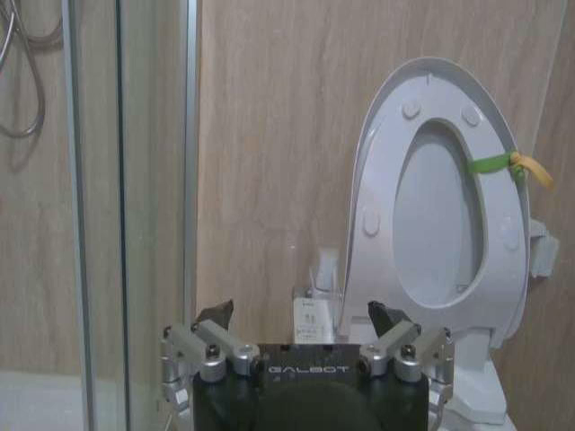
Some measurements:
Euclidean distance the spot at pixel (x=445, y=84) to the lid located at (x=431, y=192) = 18.5 centimetres
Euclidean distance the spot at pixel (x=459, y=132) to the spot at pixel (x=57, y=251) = 118.5 centimetres
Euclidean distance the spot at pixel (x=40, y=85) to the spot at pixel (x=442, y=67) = 110.2 centimetres
